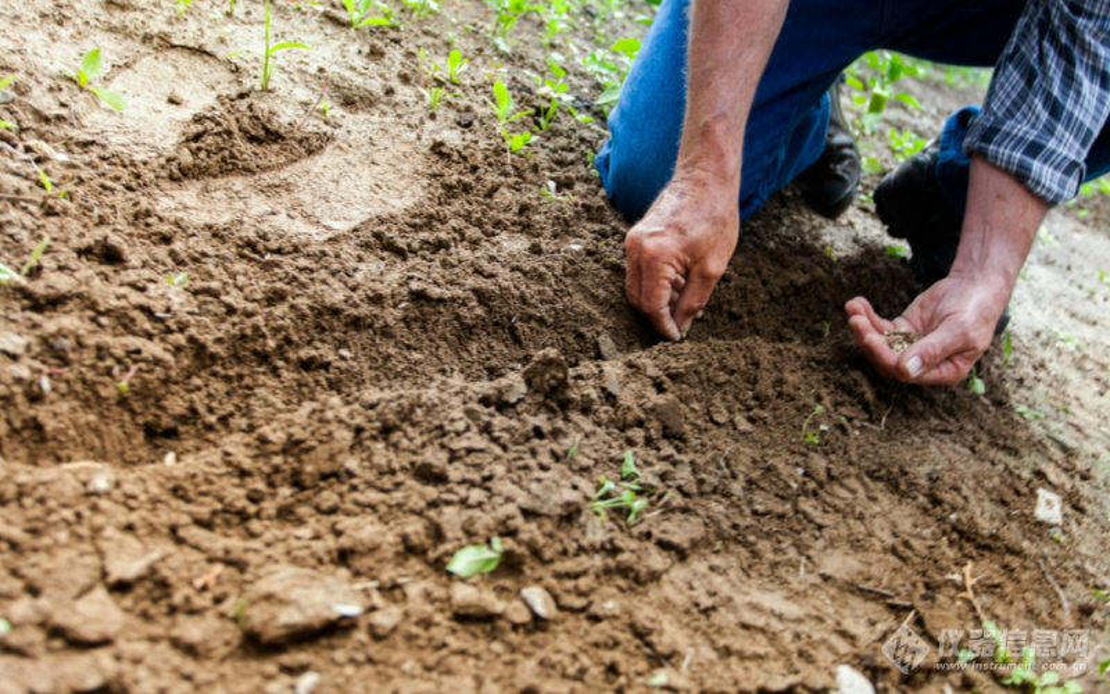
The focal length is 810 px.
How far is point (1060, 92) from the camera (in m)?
0.563
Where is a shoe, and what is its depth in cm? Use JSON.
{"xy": [923, 218], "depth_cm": 71.1}
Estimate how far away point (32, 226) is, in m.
0.452
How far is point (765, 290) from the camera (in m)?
0.630
